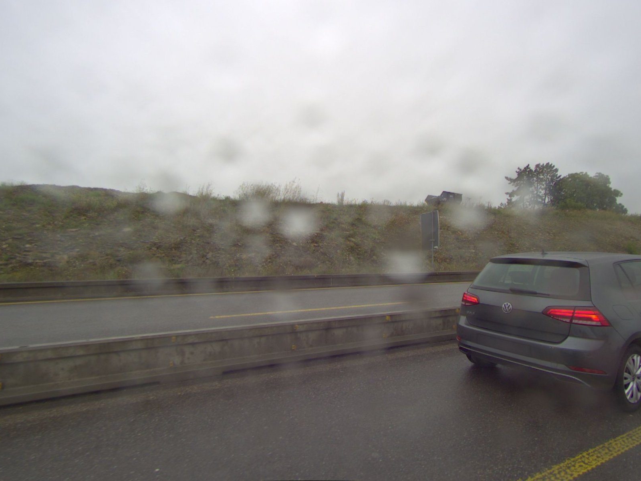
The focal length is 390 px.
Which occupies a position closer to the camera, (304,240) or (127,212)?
(127,212)

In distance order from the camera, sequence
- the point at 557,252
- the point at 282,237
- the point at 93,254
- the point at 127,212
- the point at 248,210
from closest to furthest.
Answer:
the point at 93,254 → the point at 127,212 → the point at 282,237 → the point at 248,210 → the point at 557,252

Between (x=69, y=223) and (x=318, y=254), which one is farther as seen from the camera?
(x=318, y=254)

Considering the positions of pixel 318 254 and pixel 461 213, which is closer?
pixel 318 254

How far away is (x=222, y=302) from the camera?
9568 millimetres

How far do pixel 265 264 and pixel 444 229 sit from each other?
1806cm

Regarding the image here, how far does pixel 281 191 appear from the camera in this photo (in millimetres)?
27587

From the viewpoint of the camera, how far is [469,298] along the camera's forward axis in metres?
3.87

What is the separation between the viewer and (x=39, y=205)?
18646 mm

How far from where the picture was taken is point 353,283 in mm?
14207

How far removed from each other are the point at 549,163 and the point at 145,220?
242ft

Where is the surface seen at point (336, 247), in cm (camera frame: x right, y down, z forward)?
(93, 43, 2369)

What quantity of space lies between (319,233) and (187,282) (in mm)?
13543

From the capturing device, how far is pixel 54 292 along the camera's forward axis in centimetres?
996

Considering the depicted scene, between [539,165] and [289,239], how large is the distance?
67.3m

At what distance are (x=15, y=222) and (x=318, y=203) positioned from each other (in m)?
17.9

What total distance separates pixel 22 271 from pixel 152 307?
8454 mm

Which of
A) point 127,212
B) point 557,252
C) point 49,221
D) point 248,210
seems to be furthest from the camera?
point 557,252

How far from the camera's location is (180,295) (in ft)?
35.4

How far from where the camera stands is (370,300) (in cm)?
1003

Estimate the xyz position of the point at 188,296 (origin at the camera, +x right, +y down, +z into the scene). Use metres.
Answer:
(-3.45, 1.40, 10.25)

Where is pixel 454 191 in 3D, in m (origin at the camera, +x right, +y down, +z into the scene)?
(13.83, -4.84, 41.15)

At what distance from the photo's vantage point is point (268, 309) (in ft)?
28.3
